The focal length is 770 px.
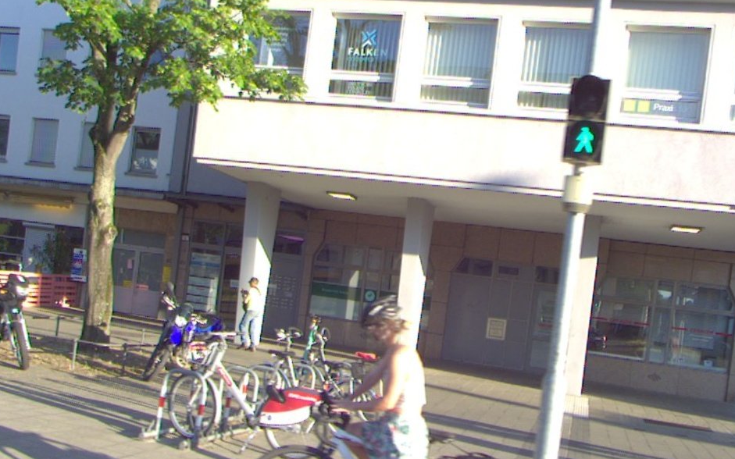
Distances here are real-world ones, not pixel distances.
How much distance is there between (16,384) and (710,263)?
17.8 m

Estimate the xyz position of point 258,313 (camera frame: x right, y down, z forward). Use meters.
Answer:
(-2.59, 1.93, 18.38)

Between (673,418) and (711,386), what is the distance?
5761 millimetres

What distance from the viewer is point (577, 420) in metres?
13.5

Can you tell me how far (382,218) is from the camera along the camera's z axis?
76.9 feet

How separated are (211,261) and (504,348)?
986 centimetres

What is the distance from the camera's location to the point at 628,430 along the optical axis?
12882 millimetres

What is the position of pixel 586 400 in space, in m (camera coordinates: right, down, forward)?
(4.84, 3.62, 16.51)

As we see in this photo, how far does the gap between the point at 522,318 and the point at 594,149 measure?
17.5 m

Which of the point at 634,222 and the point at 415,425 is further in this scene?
the point at 634,222

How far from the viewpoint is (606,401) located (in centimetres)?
1682

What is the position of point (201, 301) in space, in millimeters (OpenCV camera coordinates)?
(-5366, 2273, 25152)

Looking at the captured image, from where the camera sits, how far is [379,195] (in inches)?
747

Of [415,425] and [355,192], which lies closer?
[415,425]

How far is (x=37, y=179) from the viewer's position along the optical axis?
89.4 ft

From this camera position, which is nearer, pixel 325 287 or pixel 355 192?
pixel 355 192

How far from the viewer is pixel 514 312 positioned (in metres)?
22.0

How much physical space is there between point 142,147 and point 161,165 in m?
2.84

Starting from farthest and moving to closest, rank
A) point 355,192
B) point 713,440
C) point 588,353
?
point 588,353, point 355,192, point 713,440

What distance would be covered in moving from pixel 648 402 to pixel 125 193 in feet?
54.7

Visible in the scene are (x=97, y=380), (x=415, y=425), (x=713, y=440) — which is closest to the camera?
(x=415, y=425)

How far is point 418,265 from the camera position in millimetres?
18489

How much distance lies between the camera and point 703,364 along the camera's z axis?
71.4 ft
